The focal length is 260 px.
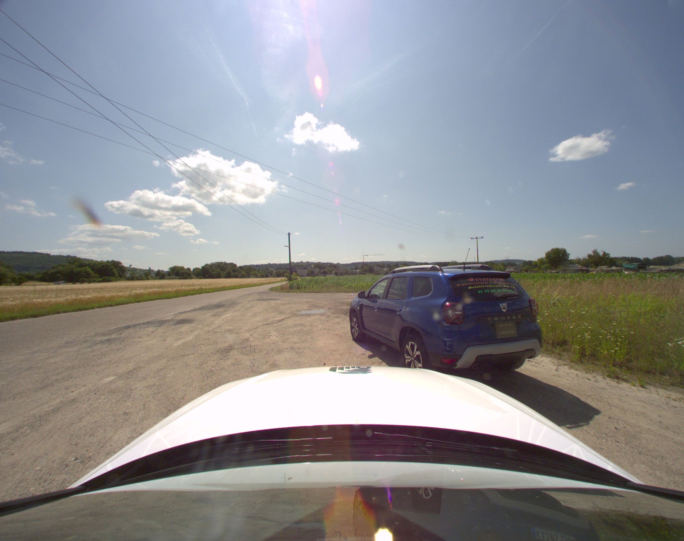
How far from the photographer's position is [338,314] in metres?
9.95

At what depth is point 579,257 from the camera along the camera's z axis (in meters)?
63.3

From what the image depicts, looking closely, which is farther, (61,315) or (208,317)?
(61,315)

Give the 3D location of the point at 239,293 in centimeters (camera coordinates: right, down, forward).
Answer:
(-936, 213, 2233)

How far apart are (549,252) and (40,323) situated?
92705mm

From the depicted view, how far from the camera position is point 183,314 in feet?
34.0

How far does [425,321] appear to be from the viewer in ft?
11.2

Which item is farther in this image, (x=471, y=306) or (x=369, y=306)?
(x=369, y=306)

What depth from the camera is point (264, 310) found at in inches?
453

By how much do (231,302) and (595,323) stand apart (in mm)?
15376

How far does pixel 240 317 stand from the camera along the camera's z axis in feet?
32.1

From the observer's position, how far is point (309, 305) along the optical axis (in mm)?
13149

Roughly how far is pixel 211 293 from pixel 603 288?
26.7 m

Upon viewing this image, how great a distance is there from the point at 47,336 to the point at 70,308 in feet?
21.4

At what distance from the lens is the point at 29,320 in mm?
9411

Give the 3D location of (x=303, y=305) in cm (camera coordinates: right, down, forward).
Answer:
(-219, 183, 1307)

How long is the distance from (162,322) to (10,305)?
7.76 metres

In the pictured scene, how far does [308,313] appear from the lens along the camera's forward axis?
1053 cm

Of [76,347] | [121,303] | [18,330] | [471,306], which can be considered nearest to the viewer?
[471,306]

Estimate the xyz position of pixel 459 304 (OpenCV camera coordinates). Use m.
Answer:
(1.43, 0.45, 3.24)

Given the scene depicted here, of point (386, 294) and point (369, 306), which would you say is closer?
point (386, 294)

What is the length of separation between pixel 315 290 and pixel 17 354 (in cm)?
1654

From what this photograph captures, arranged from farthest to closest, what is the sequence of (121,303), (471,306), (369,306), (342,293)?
(342,293)
(121,303)
(369,306)
(471,306)
